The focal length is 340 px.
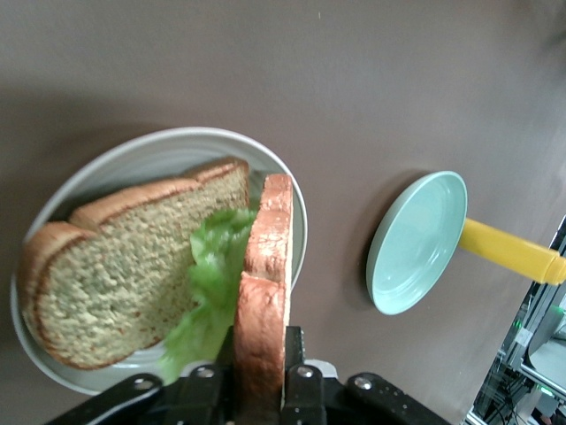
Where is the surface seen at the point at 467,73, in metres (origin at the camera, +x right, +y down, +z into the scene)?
(0.213, -0.167, 0.400)

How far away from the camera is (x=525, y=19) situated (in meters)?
0.44

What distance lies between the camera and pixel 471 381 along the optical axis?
3.599 feet

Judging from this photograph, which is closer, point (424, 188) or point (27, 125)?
point (27, 125)

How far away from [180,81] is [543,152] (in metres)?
0.75

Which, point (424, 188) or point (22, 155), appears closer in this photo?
point (22, 155)

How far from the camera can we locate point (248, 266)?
0.456ft

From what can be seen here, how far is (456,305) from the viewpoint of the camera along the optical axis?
69.6cm

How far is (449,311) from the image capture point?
682 millimetres

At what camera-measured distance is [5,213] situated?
0.586ft

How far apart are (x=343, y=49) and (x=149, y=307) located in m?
0.24

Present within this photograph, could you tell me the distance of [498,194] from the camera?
610mm

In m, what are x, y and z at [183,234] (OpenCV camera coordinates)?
(-0.064, 0.011, 0.212)

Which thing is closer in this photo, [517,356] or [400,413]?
[400,413]

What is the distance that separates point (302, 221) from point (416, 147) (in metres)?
0.19

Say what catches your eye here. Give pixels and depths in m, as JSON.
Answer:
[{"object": "beige plate", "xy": [141, 150], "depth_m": 0.191}, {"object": "green lettuce leaf", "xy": [208, 283], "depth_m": 0.211}]

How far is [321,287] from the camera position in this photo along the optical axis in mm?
378

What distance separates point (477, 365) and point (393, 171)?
0.97 metres
